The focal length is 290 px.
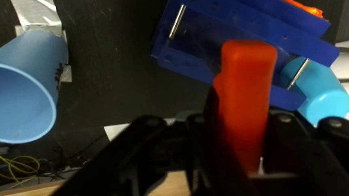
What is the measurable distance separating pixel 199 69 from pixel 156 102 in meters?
0.118

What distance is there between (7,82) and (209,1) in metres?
0.240

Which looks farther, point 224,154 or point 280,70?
point 280,70

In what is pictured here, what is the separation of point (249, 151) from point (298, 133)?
0.075 feet

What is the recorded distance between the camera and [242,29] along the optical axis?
1.070 ft

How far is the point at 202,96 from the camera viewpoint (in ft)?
1.460

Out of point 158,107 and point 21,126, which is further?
point 158,107

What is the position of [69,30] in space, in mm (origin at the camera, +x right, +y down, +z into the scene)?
(-132, -86, 374)

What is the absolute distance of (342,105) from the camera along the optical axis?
376 mm

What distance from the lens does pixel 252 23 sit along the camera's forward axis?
1.053ft

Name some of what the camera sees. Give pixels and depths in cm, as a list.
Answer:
- screwdriver (246, 88): 12.0 cm

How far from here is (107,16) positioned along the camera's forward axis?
366 millimetres

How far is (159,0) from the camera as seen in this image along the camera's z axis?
14.10 inches

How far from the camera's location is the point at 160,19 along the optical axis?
370 mm

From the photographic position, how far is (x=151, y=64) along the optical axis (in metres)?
0.409

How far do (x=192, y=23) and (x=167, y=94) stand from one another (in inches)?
4.77

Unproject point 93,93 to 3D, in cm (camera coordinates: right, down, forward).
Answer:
(-11.7, -0.6, 43.2)

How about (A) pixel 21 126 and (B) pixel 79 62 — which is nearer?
(A) pixel 21 126
